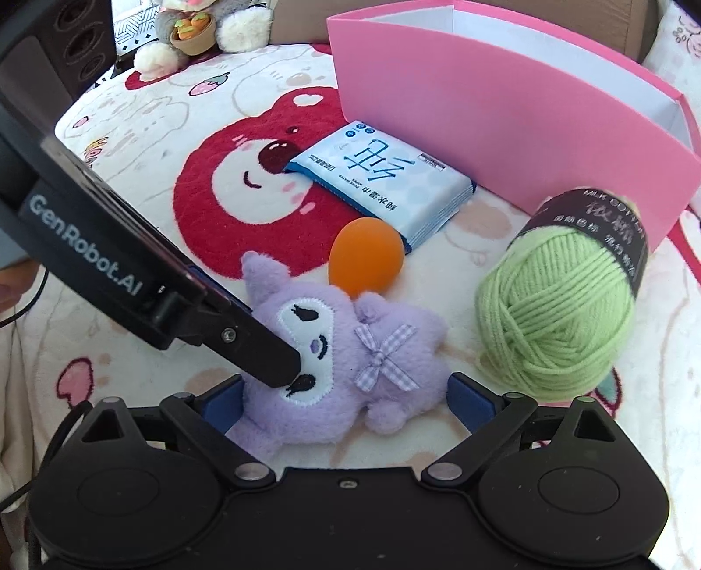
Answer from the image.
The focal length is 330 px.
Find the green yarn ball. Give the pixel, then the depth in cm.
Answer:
<557, 319>, 10.2 cm
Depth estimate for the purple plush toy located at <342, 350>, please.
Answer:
The estimated depth of the purple plush toy located at <342, 350> from the camera is 12.5 cm.
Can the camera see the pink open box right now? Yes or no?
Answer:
Yes
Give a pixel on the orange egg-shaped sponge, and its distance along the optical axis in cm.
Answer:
<366, 257>, 16.5 cm
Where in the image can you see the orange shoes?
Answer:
No orange shoes in view, so I can't say.
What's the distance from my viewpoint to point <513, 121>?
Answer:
By my estimate, point <513, 121> is 15.9 cm from the camera.
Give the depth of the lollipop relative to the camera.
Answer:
I can't tell, because I don't see any lollipop.
